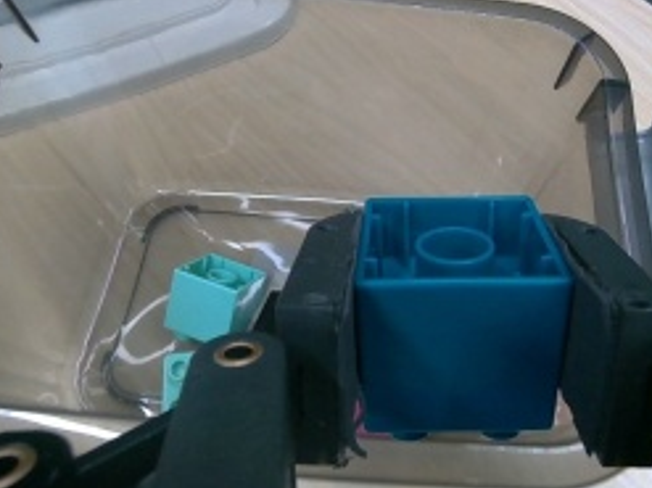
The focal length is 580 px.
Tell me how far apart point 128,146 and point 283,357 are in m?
0.25

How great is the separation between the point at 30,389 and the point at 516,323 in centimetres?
26.2

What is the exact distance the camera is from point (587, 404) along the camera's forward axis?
0.08 meters

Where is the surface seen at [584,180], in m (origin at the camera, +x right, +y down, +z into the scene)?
(0.091, -0.022, 0.192)

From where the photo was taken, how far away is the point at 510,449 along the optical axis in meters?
0.14

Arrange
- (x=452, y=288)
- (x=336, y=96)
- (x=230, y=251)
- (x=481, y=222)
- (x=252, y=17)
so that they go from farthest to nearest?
1. (x=230, y=251)
2. (x=336, y=96)
3. (x=252, y=17)
4. (x=481, y=222)
5. (x=452, y=288)

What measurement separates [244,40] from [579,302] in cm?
19.2

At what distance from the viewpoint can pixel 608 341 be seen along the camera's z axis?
2.77 inches

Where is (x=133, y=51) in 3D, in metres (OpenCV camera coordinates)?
(-0.078, -0.079, 0.244)

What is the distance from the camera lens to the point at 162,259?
1.013ft

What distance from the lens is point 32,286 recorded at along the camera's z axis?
0.28m

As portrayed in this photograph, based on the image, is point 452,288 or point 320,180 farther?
point 320,180

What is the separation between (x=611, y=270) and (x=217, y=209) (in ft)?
0.86

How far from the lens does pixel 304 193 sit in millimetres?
321

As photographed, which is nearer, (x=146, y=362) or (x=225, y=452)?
(x=225, y=452)

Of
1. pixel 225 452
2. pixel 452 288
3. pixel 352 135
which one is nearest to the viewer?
pixel 225 452

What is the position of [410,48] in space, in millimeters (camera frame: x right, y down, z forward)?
(34, -78, 223)

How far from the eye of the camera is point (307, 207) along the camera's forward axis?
0.32 meters

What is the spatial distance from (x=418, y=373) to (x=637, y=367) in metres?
0.03

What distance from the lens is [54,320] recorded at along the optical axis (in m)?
0.30

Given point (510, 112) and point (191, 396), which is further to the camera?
point (510, 112)

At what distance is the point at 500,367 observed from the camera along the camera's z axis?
8.7 cm

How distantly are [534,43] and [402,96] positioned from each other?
2.47 inches
